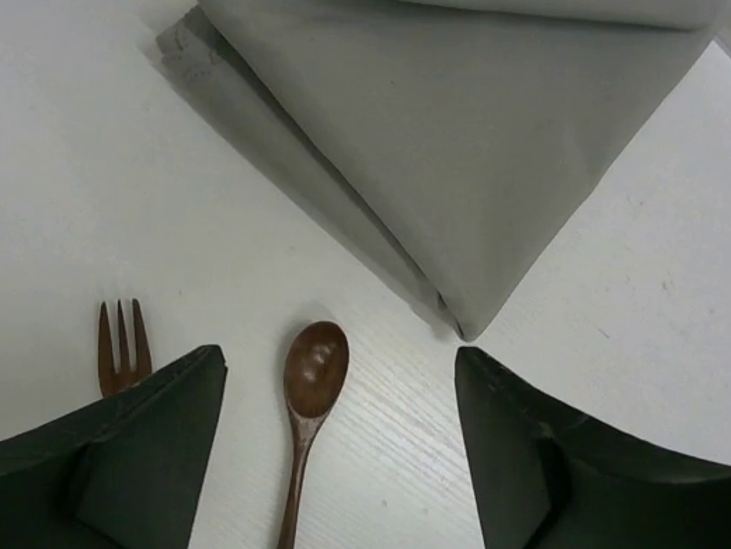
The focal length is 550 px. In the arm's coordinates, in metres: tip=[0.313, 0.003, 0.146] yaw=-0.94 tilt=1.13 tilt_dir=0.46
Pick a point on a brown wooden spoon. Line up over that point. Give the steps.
Brown wooden spoon: pixel (306, 398)
Spot straight below the gripper: (268, 382)
Error right in the image ≈ 0.018 m
Error up in the image ≈ -0.008 m
Image right, in the arm's axes = (cos(yaw), sin(yaw)) = (cos(-0.94), sin(-0.94)) = (0.590, -0.808)
Image up, in the arm's axes = (-sin(yaw), cos(yaw)) = (0.808, 0.590)
Move = error right × image right + error up × image up = 0.018 × (0.590, -0.808) + (-0.008) × (0.808, 0.590) = (0.004, -0.019) m
Target = tip + move = (0.313, 0.003) + (0.004, -0.019) = (0.317, -0.016) m
Distance to move = √(0.004² + (-0.019)²) = 0.019 m
Lined up already (within 0.02 m)? 0.019 < 0.02, so yes
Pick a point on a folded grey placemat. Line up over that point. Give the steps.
Folded grey placemat: pixel (477, 120)
Spot straight below the gripper: (268, 382)
Error right in the image ≈ 0.117 m
Error up in the image ≈ 0.155 m
Image right, in the arm's axes = (cos(yaw), sin(yaw)) = (cos(-0.94), sin(-0.94)) = (0.590, -0.808)
Image up, in the arm's axes = (-sin(yaw), cos(yaw)) = (0.808, 0.590)
Move = error right × image right + error up × image up = 0.117 × (0.590, -0.808) + 0.155 × (0.808, 0.590) = (0.194, -0.003) m
Target = tip + move = (0.313, 0.003) + (0.194, -0.003) = (0.507, 0.000) m
Distance to move = √(0.194² + (-0.003)²) = 0.194 m
Lined up already (within 0.02 m)? 0.194 ≥ 0.02, so no
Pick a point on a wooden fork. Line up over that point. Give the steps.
Wooden fork: pixel (122, 343)
Spot straight below the gripper: (268, 382)
Error right in the image ≈ -0.070 m
Error up in the image ≈ 0.018 m
Image right, in the arm's axes = (cos(yaw), sin(yaw)) = (cos(-0.94), sin(-0.94)) = (0.590, -0.808)
Image up, in the arm's axes = (-sin(yaw), cos(yaw)) = (0.808, 0.590)
Move = error right × image right + error up × image up = -0.070 × (0.590, -0.808) + 0.018 × (0.808, 0.590) = (-0.027, 0.067) m
Target = tip + move = (0.313, 0.003) + (-0.027, 0.067) = (0.286, 0.070) m
Distance to move = √((-0.027)² + 0.067²) = 0.072 m
Lined up already (within 0.02 m)? 0.072 ≥ 0.02, so no
